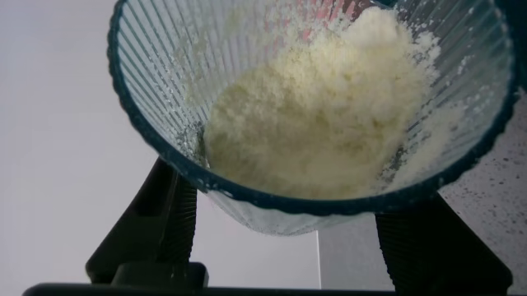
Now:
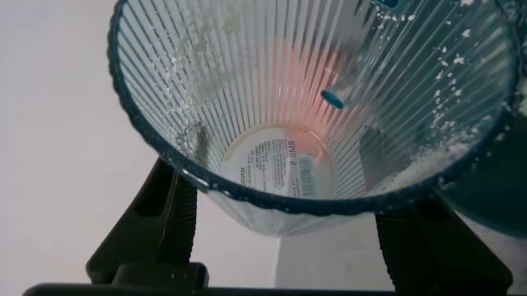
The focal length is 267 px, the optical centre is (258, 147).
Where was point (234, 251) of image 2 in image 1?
[271, 245]
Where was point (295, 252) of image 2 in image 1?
[336, 233]
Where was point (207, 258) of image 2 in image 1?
[245, 258]
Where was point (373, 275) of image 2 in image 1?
hidden
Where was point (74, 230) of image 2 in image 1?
hidden
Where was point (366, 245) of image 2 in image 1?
hidden
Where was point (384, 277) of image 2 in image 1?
hidden
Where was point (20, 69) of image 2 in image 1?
out of view
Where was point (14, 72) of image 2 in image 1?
out of view
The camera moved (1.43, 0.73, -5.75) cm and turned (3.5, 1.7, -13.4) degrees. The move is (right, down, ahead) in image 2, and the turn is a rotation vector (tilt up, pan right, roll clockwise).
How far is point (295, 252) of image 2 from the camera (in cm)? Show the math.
In image 1: (336, 233)
Lens distortion: small
With the camera's turn undone = (336, 233) rotated by (-3.5, -1.7, 13.4) degrees = (305, 266)
Parallax in y = 266 - 252 = 14 px
Pixels from centre = 266 - 147 = 119 px
Depth = (focal length · move down - pixels from centre · move ahead) / parallax = (267 · 0.73 - 119 · (-5.75)) / 14 = (194.91 - (-684.25)) / 14 = 879.16 / 14 = 62.8 cm
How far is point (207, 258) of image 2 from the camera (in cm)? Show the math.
In image 1: (245, 258)
Lens distortion: small
With the camera's turn undone = (245, 258) rotated by (-3.5, -1.7, 13.4) degrees = (209, 271)
Parallax in y = 271 - 258 = 13 px
Pixels from centre = 271 - 147 = 124 px
Depth = (focal length · move down - pixels from centre · move ahead) / parallax = (267 · 0.73 - 124 · (-5.75)) / 13 = (194.91 - (-713)) / 13 = 907.91 / 13 = 69.8 cm
